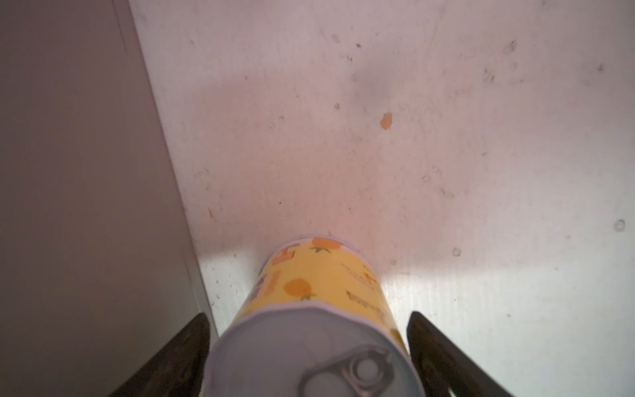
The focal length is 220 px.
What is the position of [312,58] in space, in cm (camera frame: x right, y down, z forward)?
(0.4, -6.8, 11.5)

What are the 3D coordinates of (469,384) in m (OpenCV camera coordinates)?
(0.045, 0.047, 0.060)

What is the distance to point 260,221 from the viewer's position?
13.1cm

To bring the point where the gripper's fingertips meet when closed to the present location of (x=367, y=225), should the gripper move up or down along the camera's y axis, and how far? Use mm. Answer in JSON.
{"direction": "up", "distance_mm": 36}

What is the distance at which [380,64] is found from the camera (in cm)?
11.2

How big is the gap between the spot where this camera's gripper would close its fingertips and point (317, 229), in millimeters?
48

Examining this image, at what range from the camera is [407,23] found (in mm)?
108

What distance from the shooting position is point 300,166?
0.407 feet

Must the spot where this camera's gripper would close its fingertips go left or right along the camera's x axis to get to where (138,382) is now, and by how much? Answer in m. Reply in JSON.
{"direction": "left", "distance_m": 0.045}

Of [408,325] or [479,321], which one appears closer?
[408,325]

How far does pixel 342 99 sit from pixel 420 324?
102mm

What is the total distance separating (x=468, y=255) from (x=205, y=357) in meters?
0.136

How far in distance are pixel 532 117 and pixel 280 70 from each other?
0.128 metres

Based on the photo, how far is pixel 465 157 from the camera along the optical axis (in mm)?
114

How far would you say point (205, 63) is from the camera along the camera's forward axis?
12.1 cm

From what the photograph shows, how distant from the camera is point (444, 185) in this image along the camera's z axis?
0.385 ft

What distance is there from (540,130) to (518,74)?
2.8 cm

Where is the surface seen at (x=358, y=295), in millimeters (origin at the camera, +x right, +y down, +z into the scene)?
(20, 34, 82)

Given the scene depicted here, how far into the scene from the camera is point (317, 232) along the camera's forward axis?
0.421ft

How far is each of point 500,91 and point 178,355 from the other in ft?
0.562

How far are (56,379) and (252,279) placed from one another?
8.2 cm

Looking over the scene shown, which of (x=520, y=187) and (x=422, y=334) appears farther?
(x=520, y=187)

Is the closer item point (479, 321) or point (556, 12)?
point (556, 12)

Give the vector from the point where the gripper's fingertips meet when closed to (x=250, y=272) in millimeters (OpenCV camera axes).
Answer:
(-32, -8, 42)

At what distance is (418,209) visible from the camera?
0.395 feet
